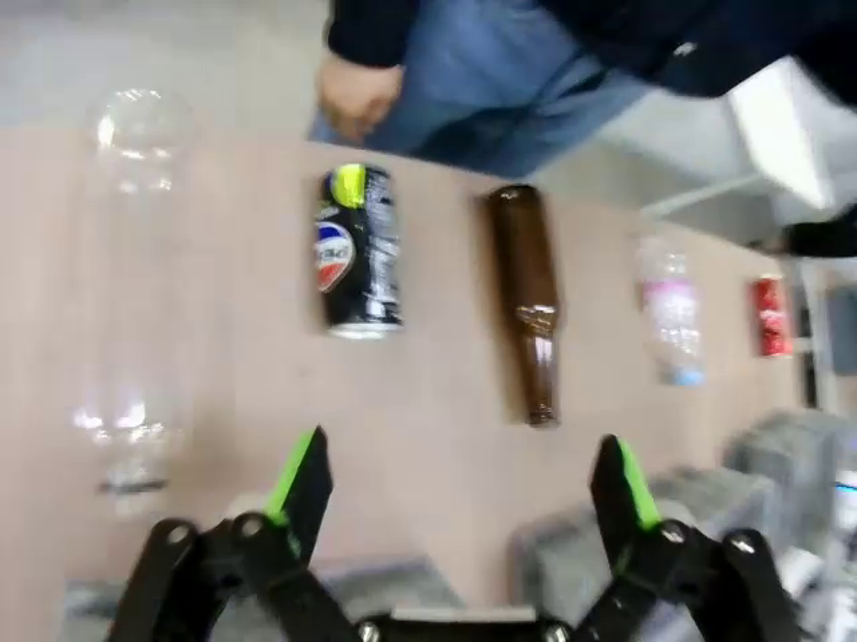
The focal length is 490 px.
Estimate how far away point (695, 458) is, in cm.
51.8
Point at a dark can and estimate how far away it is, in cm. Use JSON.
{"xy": [359, 249], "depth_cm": 30.9}
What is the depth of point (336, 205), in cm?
31.3
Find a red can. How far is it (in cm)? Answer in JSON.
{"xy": [766, 317], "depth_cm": 61.7}
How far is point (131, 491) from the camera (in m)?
0.252
